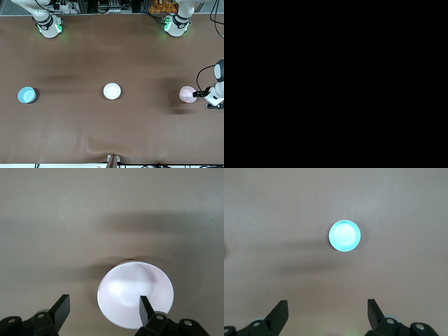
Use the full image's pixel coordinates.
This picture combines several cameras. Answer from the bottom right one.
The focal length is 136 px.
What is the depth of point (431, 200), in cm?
52.0
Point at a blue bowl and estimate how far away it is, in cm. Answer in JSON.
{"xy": [344, 236], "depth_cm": 56.1}
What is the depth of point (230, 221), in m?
0.57
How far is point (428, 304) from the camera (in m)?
0.61
